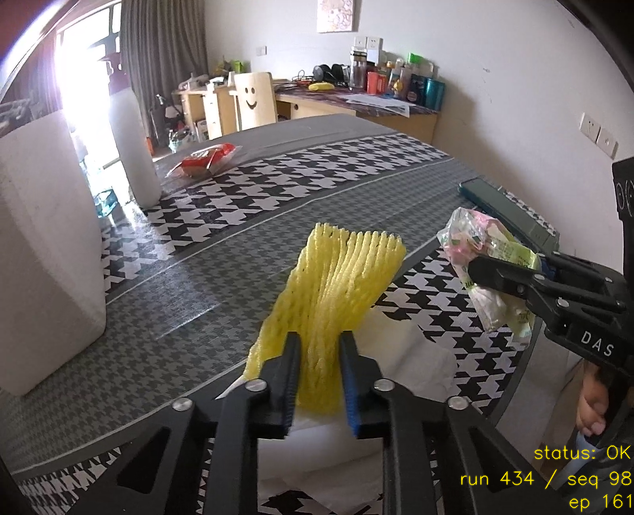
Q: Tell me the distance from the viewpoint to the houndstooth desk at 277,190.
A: ~244 mm
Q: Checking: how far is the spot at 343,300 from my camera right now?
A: ~131 mm
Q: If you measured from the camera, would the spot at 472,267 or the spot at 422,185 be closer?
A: The spot at 472,267
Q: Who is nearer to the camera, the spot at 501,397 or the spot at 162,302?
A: The spot at 501,397
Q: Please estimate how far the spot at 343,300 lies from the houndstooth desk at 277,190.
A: ~163 mm
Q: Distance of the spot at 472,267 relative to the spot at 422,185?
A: ~182 mm
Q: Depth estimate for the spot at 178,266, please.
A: ~173 mm
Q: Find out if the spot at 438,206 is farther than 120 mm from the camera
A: Yes
